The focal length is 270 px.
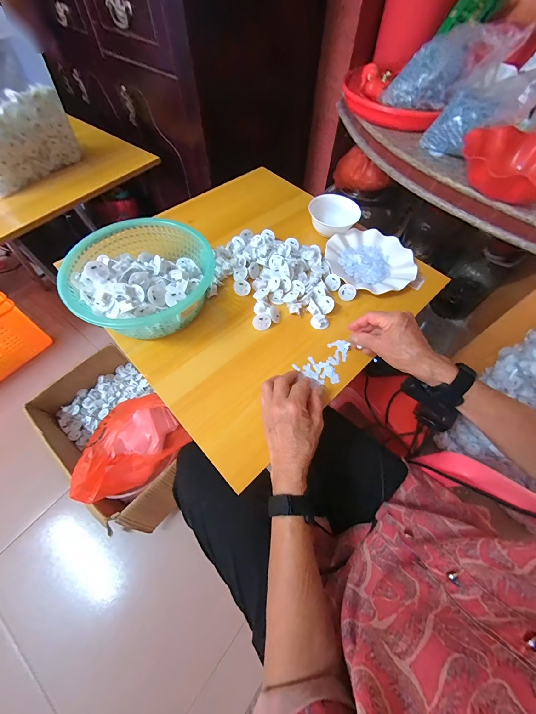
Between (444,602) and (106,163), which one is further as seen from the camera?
(106,163)

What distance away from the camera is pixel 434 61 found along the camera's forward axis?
62.2 centimetres

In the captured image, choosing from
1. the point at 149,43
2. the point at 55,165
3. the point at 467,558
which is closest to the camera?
the point at 467,558

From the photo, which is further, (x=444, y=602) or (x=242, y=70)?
(x=242, y=70)

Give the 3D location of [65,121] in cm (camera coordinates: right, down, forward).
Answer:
(-51.9, -60.5, 69.7)

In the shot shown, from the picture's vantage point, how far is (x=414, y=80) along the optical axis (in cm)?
65.4

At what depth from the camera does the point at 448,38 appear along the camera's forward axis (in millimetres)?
593

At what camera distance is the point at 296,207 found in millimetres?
681

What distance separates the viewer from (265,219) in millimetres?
680

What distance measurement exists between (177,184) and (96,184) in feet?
0.865

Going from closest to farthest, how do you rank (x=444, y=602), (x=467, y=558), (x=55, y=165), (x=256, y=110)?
(x=444, y=602)
(x=467, y=558)
(x=55, y=165)
(x=256, y=110)

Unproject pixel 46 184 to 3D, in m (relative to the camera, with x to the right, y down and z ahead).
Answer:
(-0.600, -0.465, 0.735)

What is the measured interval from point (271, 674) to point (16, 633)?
0.800 meters

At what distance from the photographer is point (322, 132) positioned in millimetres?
1070

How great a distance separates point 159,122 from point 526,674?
1.176 meters

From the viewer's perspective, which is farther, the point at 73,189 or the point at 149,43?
the point at 73,189

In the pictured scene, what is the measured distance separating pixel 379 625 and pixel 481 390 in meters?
0.280

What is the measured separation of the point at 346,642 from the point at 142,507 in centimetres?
54.7

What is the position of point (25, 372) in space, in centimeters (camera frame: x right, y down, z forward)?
(-90.4, 5.7, 101.1)

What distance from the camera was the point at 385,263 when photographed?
592 millimetres

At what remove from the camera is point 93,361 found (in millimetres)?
867

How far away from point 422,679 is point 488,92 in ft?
3.169

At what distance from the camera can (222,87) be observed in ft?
3.350
